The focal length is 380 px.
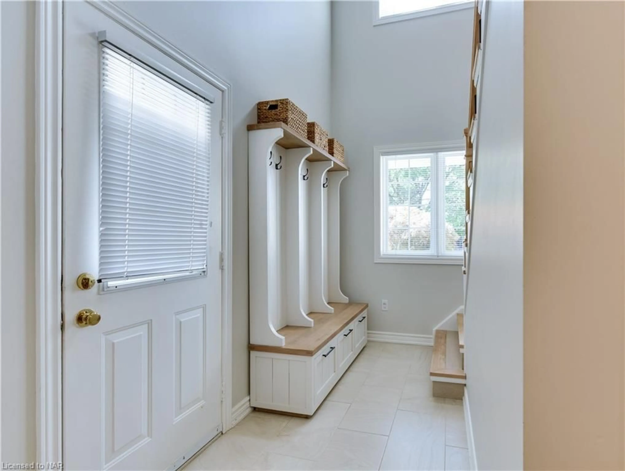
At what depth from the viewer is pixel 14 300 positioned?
1180mm

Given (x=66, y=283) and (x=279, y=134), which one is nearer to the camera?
(x=66, y=283)

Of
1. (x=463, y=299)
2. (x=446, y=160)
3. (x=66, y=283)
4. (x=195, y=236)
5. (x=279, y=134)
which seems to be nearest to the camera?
(x=66, y=283)

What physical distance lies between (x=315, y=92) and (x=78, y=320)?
3.29 meters

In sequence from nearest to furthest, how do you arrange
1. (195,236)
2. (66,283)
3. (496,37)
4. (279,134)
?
(496,37) → (66,283) → (195,236) → (279,134)

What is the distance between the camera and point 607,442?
23.6 inches

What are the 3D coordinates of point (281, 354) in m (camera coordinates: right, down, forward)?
(-0.20, 0.77, 2.45)

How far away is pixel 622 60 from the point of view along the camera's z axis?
60 cm

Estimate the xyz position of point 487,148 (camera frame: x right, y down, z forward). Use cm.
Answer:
(54, -27, 117)

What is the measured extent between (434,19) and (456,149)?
1.44 meters

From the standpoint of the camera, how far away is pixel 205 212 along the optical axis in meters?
2.10

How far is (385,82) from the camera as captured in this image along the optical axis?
4.24 m

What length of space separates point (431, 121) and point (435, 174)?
56 centimetres

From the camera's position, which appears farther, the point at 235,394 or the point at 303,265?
the point at 303,265

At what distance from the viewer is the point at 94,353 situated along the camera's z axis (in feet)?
4.73

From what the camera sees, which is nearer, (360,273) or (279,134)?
(279,134)

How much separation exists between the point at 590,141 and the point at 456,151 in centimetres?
364

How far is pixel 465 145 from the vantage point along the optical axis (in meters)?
2.78

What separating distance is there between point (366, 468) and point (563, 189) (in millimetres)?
1766

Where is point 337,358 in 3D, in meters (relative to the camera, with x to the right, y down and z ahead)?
(0.20, 0.98, 3.01)

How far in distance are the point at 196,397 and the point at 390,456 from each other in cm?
107

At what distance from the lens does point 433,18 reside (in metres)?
4.07

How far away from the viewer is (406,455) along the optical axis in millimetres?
2000
